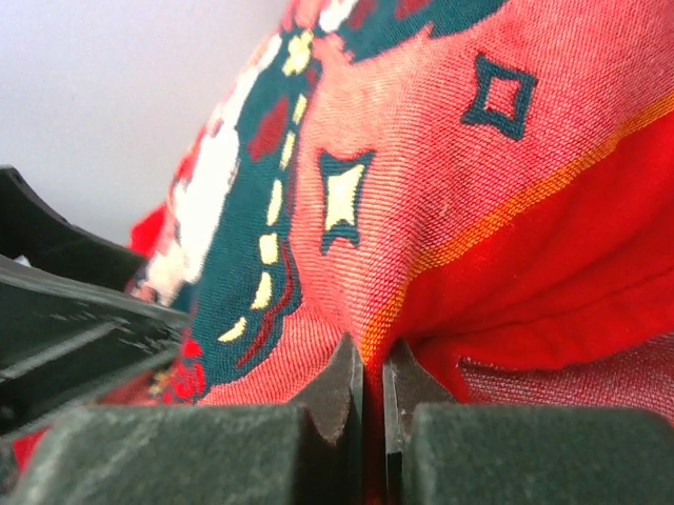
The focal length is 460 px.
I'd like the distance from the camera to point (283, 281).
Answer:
15 centimeters
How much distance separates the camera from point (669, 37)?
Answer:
11 centimeters
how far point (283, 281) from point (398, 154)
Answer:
6 centimeters
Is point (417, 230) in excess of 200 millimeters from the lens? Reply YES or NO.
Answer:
NO
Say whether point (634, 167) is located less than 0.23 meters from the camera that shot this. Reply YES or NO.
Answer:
YES
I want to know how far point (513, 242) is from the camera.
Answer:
11 centimeters
